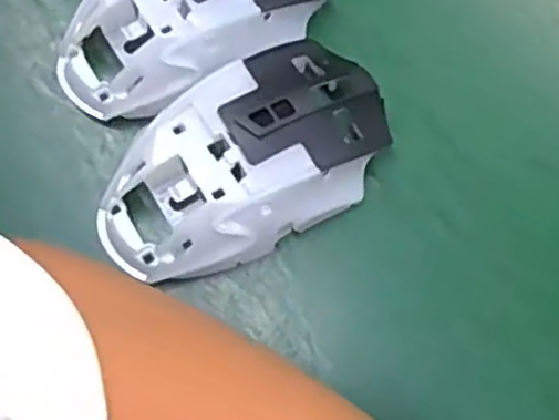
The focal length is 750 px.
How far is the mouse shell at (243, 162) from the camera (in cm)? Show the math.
Edges: (100, 242), (378, 87)
Real size ≈ 11.9 cm
Size in the image = √((378 − 100)² + (242 − 87)²) = 318 px
Depth = focal length × real size / size in the image = 750 × 11.9 / 318 = 28.1 cm
